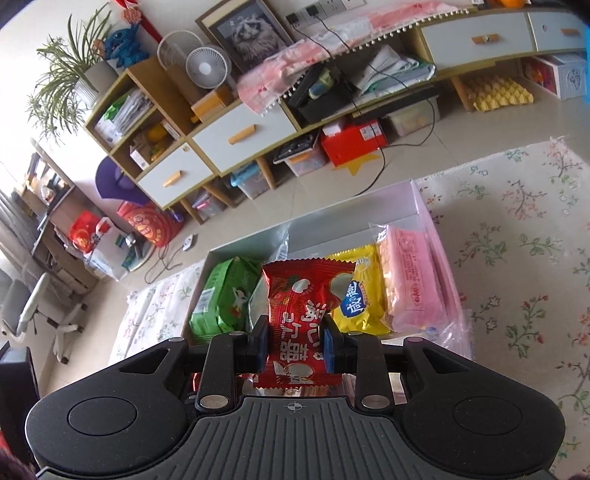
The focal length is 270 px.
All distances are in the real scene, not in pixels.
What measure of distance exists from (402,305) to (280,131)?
0.887m

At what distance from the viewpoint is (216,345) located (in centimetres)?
8.4

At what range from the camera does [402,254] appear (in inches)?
7.85

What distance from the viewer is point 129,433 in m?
0.040

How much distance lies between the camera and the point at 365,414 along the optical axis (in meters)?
0.055

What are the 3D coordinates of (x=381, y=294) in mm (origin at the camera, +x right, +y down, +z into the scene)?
(66, 30, 205)

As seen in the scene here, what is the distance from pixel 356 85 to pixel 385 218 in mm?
758

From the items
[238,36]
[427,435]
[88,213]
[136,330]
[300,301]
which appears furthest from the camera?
[88,213]

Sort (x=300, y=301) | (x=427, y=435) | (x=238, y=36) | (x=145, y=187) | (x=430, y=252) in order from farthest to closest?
(x=145, y=187)
(x=238, y=36)
(x=430, y=252)
(x=300, y=301)
(x=427, y=435)

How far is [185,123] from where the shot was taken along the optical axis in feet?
3.071

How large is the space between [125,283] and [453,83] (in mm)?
1993

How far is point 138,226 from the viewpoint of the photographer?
1355 millimetres

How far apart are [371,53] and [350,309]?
0.938 m

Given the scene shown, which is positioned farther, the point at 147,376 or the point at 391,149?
the point at 391,149

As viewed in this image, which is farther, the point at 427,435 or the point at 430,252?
the point at 430,252

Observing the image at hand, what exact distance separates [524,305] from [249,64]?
46.58 inches

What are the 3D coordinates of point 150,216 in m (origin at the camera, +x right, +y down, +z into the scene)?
(-0.781, -0.206, 1.327)

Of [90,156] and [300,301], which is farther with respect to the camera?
[90,156]

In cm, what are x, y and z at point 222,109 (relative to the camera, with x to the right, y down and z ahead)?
(-26.3, -51.6, 85.9)

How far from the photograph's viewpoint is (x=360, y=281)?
0.218 m

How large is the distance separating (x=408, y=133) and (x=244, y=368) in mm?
1030

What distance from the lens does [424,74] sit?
667 millimetres

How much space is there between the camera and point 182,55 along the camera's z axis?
0.851 metres
